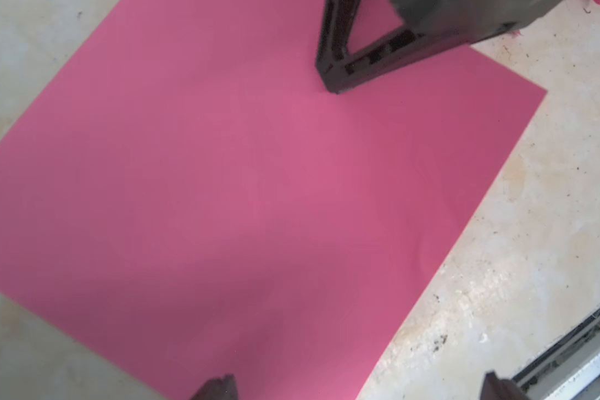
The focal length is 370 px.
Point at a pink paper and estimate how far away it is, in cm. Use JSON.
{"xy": [220, 217], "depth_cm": 16.6}
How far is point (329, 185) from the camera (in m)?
0.177
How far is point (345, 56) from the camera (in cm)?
14.6
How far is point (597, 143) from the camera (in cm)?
21.2
